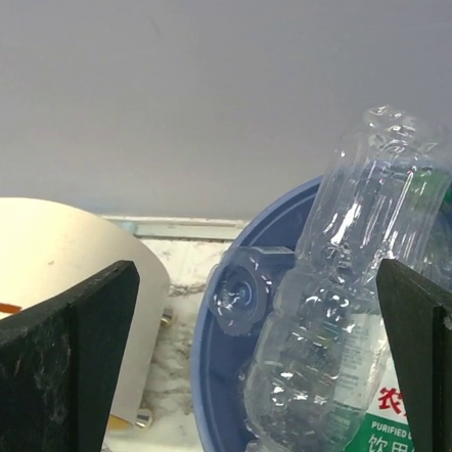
If you stood in front of the camera, facing it, which way, right or left, would you turn your head to look straight at the green-and-white label at (388,416)?
=> Left
After spinning the image half a turn, is the green-and-white label at (388,416) on the left-hand side?
=> Yes
